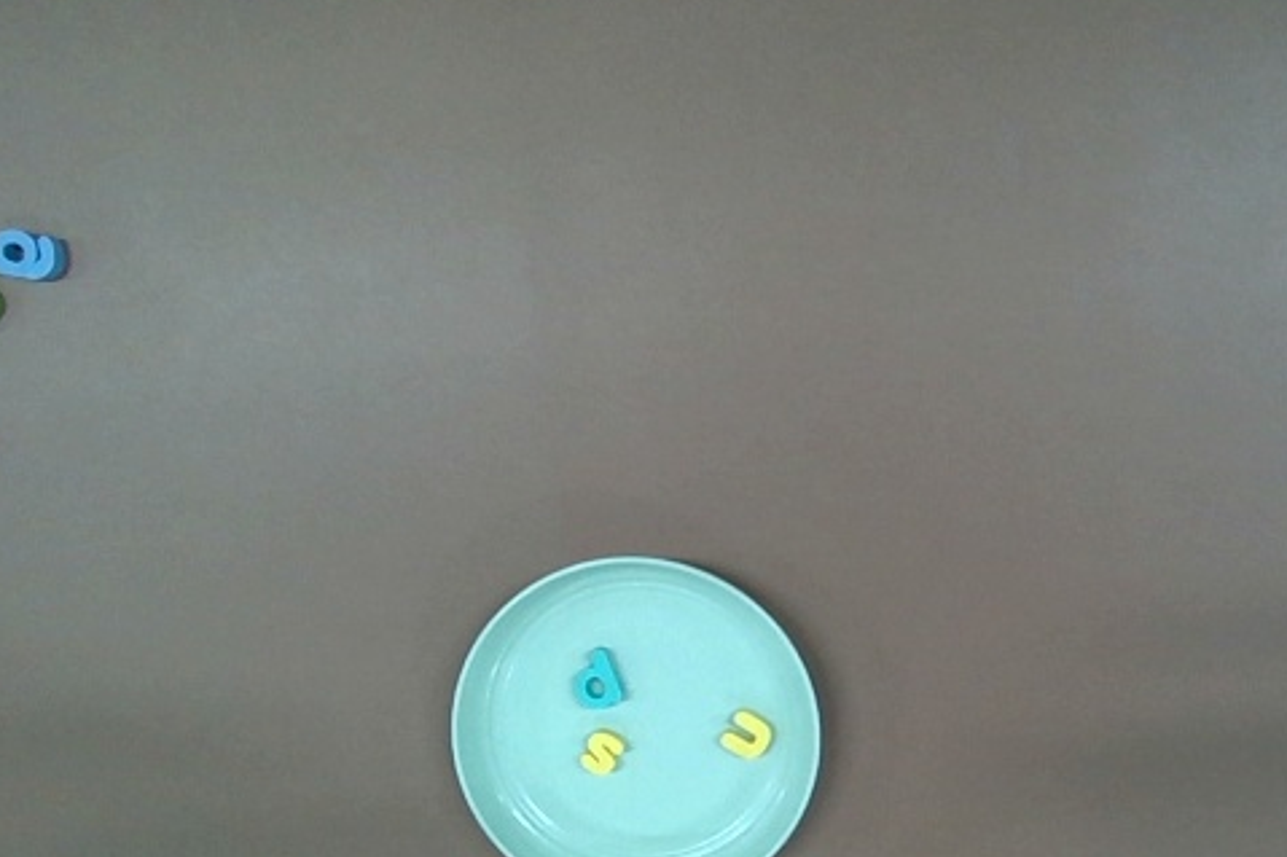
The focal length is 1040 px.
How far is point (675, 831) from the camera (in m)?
0.588
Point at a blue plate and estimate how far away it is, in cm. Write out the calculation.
Location: (635, 702)
Edge pixels: (452, 733), (818, 733)
Apparent span = 818 - 452 = 366 px
True span ≈ 19.9 cm
Depth = focal length * true span / apparent span = 1040 * 19.9 / 366 = 56.5 cm
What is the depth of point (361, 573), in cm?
57.6
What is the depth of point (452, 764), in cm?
59.2
